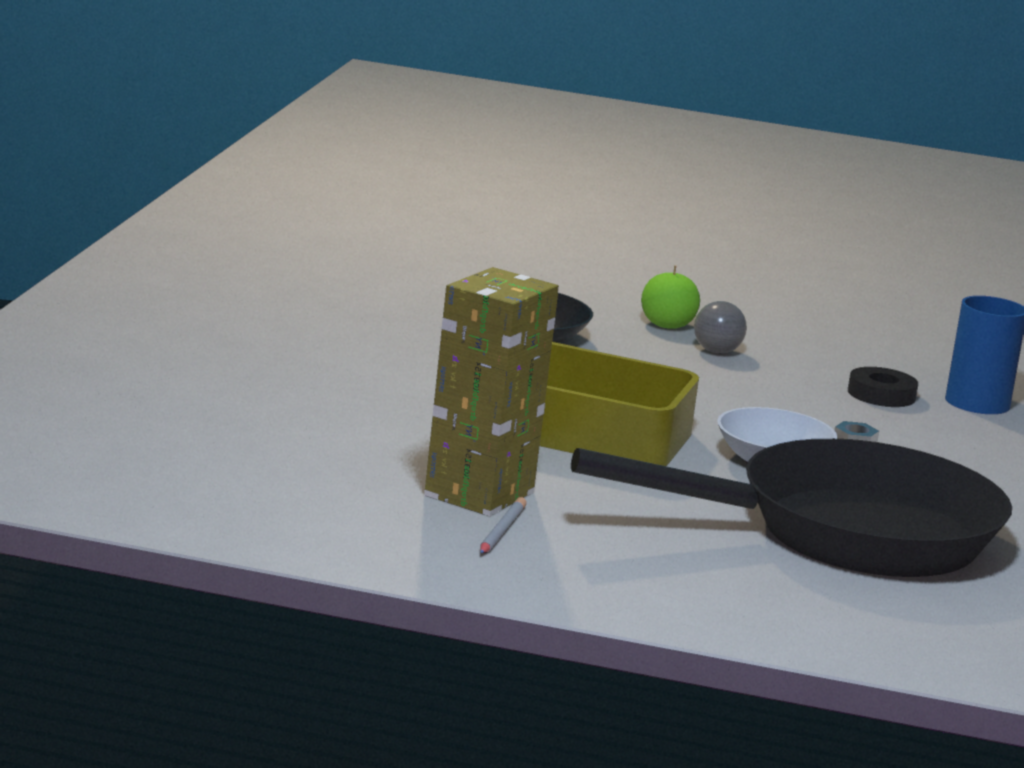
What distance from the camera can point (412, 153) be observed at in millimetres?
3437

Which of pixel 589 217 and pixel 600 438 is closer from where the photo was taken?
pixel 600 438

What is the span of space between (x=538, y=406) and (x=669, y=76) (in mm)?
2594

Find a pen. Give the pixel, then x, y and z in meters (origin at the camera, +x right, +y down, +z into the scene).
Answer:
[503,525], at (-0.007, 0.122, 2.229)

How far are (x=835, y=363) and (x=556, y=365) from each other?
0.380 m

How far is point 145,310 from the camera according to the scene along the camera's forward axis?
8.860 feet

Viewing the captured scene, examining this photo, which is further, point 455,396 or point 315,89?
point 315,89

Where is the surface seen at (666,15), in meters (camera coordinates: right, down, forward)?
(0.286, -0.682, 4.768)

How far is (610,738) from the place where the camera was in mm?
3477

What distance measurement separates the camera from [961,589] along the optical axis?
2229 millimetres

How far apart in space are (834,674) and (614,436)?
452 millimetres

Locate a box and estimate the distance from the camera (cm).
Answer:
[490, 390], 223.6 cm

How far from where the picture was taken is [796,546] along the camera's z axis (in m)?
2.265

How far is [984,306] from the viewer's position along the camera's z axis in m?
2.708

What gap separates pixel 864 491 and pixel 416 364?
49.4cm

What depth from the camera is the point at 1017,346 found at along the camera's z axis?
266.5 cm

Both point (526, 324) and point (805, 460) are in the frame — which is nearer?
point (526, 324)

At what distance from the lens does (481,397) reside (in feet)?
7.356

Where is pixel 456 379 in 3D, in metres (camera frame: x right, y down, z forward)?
(-0.048, -0.004, 2.251)
